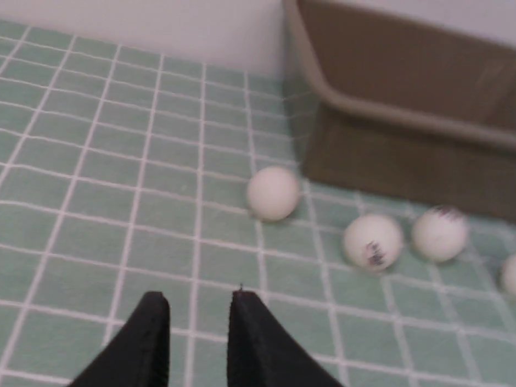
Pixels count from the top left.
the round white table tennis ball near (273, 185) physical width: 39 mm
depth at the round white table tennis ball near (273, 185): 367 mm
